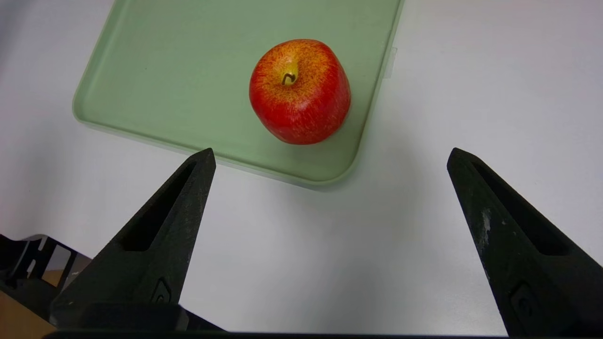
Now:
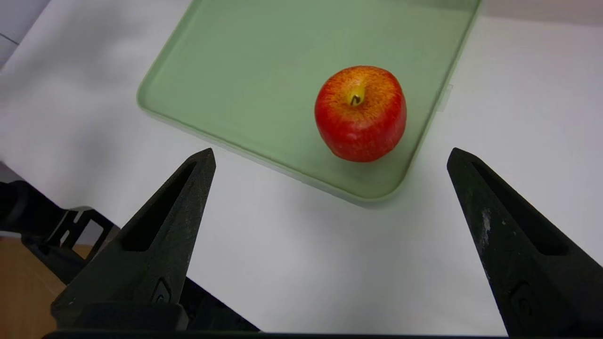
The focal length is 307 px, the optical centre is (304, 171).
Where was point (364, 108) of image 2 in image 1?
[299, 86]
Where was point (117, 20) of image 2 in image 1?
[40, 28]
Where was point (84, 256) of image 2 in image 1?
[55, 283]
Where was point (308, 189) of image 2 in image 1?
[263, 180]
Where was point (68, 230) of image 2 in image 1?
[33, 260]
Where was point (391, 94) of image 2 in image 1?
[324, 66]
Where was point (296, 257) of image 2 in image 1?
[259, 253]
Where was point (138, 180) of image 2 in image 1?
[89, 198]
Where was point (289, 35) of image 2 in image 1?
[223, 18]
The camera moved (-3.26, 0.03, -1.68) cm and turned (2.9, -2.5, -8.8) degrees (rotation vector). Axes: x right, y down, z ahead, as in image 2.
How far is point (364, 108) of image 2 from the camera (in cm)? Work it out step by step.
In image 1: (299, 86)
Lens distortion: small
Corrected for the turn = (299, 86) rotated by (-2.9, 2.5, 8.8) degrees = (324, 104)
Disparity in x = 324 - 364 = -40 px
Pixels from centre = 324 - 304 = 20 px
Depth = (focal length × move right - pixels from centre × move ahead) / disparity = (307 × (-3.26) - 20 × (-1.68)) / (-40) = (-1000.82 - (-33.6)) / (-40) = -967.22 / (-40) = 24.2 cm
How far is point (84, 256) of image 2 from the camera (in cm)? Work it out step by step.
In image 1: (55, 283)
Lens distortion: small
Corrected for the turn = (55, 283) rotated by (-2.9, 2.5, 8.8) degrees = (58, 259)
Disparity in x = 58 - 84 = -26 px
Pixels from centre = 58 - 304 = -246 px
Depth = (focal length × move right - pixels from centre × move ahead) / disparity = (307 × (-3.26) - (-246) × (-1.68)) / (-26) = (-1000.82 - 413.28) / (-26) = -1414.1 / (-26) = 54.4 cm
